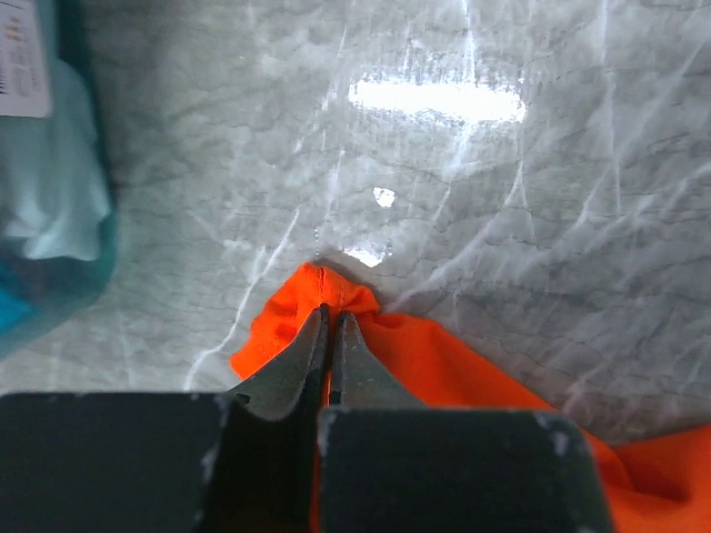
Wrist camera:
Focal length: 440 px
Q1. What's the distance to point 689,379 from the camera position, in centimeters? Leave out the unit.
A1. 12.2

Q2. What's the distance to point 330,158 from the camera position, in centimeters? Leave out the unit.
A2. 14.7

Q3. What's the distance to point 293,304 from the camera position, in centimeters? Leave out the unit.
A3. 16.7

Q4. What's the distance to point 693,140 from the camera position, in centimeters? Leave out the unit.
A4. 10.6

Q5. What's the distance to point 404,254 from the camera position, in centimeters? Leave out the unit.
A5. 14.6

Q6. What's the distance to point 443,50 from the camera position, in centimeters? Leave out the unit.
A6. 12.3

